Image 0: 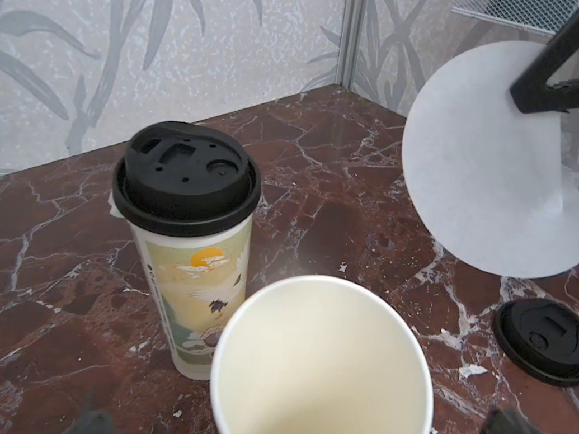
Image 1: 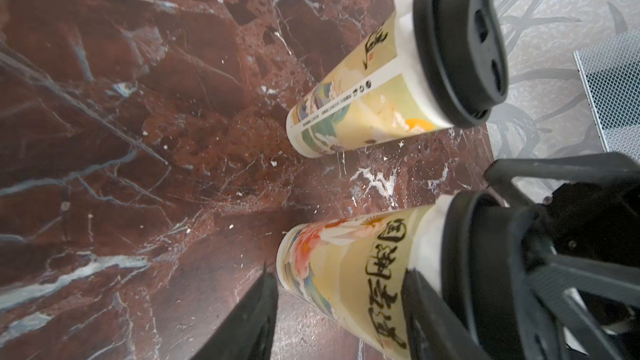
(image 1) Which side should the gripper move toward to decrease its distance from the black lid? right
